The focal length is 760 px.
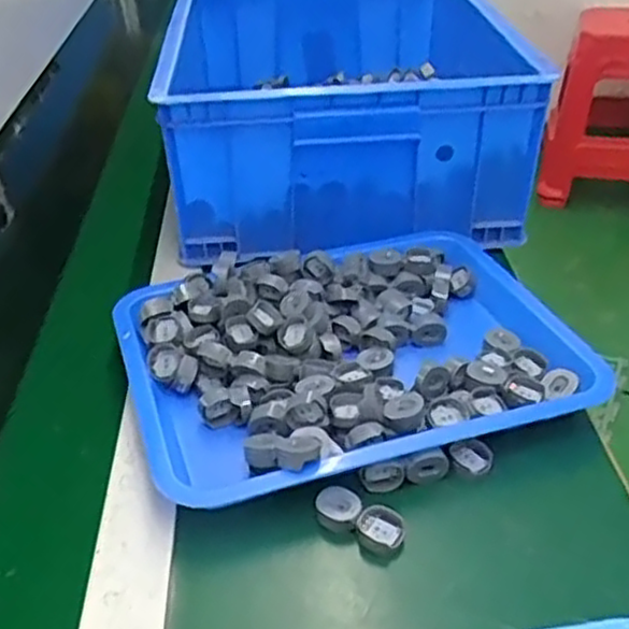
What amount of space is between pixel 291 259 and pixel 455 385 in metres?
0.178

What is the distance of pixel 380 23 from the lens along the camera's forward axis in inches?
40.14

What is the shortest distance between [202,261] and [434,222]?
224 mm

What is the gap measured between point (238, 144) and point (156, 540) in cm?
35.7

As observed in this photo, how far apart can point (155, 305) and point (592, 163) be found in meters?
1.824

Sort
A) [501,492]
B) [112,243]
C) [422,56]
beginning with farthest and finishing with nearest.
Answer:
[422,56], [112,243], [501,492]

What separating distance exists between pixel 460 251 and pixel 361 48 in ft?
1.508

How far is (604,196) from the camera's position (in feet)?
7.349

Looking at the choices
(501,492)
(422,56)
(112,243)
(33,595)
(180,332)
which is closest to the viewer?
(33,595)

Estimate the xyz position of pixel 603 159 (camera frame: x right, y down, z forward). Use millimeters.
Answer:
(797, -426, 2143)

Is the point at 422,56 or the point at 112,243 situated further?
the point at 422,56

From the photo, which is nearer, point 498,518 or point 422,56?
point 498,518

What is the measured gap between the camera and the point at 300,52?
3.438ft

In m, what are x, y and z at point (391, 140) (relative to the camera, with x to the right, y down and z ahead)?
(0.067, -0.150, 0.664)

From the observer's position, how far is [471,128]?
2.197 feet

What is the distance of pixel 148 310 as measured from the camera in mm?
603

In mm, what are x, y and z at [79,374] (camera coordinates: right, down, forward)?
(-189, 48, 602)

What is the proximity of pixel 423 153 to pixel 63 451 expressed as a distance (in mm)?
397

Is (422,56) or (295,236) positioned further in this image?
(422,56)

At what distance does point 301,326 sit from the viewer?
58.6 cm

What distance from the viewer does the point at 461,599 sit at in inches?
17.54

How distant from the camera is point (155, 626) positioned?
41.7 centimetres

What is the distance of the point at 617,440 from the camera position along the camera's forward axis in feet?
5.084
